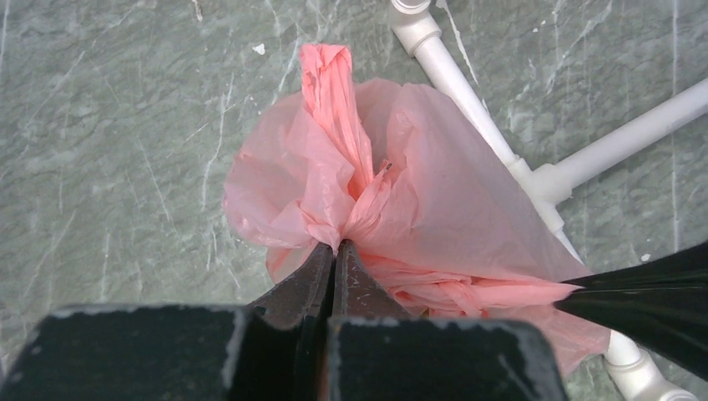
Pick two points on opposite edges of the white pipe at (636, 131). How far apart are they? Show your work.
Physical span ≈ 2.4 cm
Endpoints: (631, 121), (645, 146)
Span in the image = √((645 − 631)² + (146 − 121)²) = 29 px
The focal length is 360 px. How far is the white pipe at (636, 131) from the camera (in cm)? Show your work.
Depth = focal length × physical span ÷ span in the image = 360 × 2.4 ÷ 29 = 29.8 cm
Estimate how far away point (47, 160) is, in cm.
34.4
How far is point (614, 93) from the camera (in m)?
0.326
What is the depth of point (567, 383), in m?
0.311
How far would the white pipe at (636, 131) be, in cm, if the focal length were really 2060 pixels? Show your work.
Depth = focal length × physical span ÷ span in the image = 2060 × 2.4 ÷ 29 = 170.5 cm
